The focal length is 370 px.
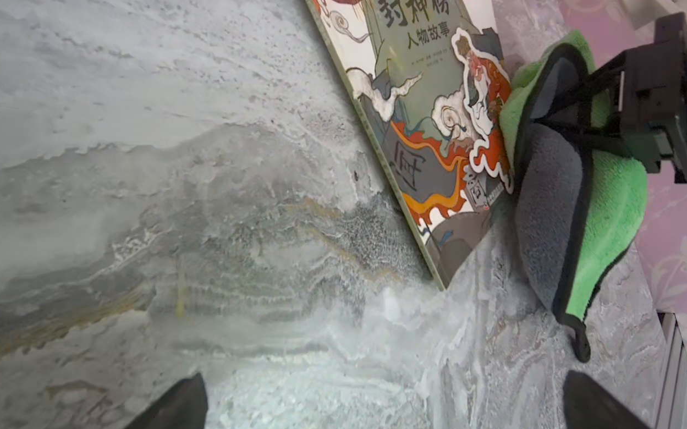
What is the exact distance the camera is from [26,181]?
114mm

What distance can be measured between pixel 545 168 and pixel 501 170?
0.031 meters

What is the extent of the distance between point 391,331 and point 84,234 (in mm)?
128

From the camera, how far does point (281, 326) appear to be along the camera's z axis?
0.499 ft

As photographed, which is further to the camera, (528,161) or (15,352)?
(528,161)

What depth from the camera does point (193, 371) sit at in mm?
133

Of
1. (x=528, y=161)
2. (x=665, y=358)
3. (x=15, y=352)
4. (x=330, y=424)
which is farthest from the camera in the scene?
(x=665, y=358)

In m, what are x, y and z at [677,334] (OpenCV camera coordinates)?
(0.469, 0.158, 0.482)

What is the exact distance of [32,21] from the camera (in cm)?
11.9

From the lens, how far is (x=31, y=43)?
0.118m

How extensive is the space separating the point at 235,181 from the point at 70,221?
0.050 metres

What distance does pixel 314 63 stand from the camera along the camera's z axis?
0.585ft

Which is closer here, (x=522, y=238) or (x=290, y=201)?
(x=290, y=201)

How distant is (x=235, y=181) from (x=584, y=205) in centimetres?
21.2

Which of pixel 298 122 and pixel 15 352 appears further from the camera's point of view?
pixel 298 122

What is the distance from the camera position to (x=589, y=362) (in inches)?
12.05

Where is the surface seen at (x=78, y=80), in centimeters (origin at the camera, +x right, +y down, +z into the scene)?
(-8.2, -4.0, 12.4)

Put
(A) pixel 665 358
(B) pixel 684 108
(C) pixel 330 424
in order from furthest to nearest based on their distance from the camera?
(A) pixel 665 358 > (B) pixel 684 108 > (C) pixel 330 424

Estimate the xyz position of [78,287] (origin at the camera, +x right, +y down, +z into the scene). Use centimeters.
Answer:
(-7.6, 1.9, 11.8)

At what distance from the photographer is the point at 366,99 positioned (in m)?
0.194

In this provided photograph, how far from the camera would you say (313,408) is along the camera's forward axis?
0.511ft

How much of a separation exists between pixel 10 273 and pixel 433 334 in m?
0.170

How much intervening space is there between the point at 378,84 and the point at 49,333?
16.5cm
